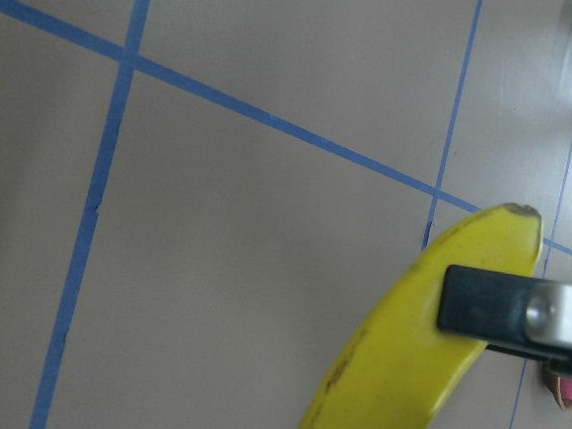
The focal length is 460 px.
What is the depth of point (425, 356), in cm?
14.9
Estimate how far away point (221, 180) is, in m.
0.366
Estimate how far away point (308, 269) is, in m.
0.443
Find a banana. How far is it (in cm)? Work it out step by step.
Location: (396, 372)
Edges: (373, 309), (464, 373)
Size in the image = sqrt((464 - 373)^2 + (373 - 309)^2) = 111 px
Physical size: about 3.5 cm
Distance from the camera = focal length * physical size / size in the image = 460 * 3.5 / 111 = 14.5 cm
